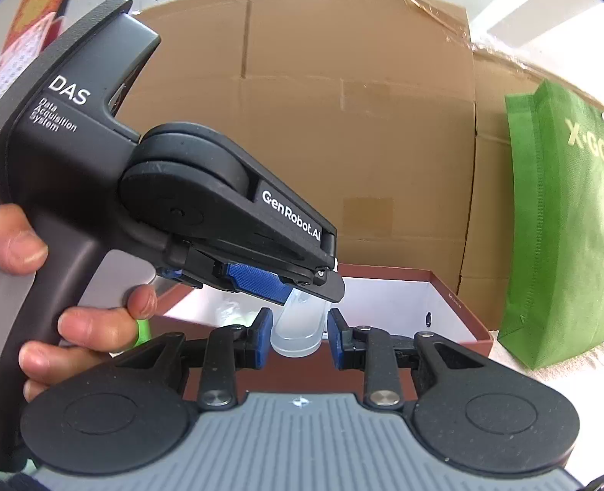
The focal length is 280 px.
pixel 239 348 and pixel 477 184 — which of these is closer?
pixel 239 348

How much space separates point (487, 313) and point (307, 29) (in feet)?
1.745

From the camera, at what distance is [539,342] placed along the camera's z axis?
0.245 meters

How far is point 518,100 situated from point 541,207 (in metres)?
0.154

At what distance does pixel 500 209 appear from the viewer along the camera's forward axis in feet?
1.207

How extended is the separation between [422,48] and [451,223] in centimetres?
26.6

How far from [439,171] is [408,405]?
1.251 feet

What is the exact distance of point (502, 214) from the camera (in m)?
0.369

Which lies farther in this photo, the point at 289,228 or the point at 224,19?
the point at 224,19

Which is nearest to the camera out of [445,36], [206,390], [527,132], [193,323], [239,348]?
[206,390]

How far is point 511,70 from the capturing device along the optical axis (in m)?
0.308

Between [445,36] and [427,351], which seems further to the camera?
[445,36]

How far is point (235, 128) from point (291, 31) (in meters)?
0.162

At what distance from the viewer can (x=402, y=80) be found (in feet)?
1.082

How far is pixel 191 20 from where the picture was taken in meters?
0.311

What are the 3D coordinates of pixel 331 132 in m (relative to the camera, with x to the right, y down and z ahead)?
(0.039, -0.149, 0.356)

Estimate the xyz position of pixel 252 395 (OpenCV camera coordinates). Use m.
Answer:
(-0.011, 0.034, 0.058)

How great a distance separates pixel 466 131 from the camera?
345 millimetres

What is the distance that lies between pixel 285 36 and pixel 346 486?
43.4 centimetres

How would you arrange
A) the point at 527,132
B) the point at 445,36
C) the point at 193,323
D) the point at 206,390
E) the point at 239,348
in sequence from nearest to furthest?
the point at 206,390
the point at 239,348
the point at 193,323
the point at 527,132
the point at 445,36

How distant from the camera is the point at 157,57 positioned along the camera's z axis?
33.0cm

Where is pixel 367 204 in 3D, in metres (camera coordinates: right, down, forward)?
(0.089, -0.056, 0.382)

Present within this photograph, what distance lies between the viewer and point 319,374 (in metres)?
0.195
